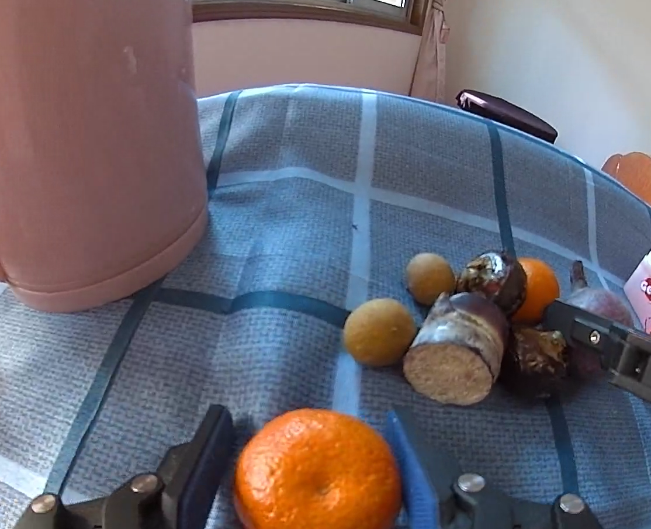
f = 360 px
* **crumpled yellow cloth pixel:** No crumpled yellow cloth visible.
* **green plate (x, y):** Not in the image.
* **the spot at (82, 86) or the mandarin near (318, 488) nearer camera:** The mandarin near (318, 488).
* **distance the pink electric kettle near (67, 110) to the spot at (483, 167):** 258 mm.
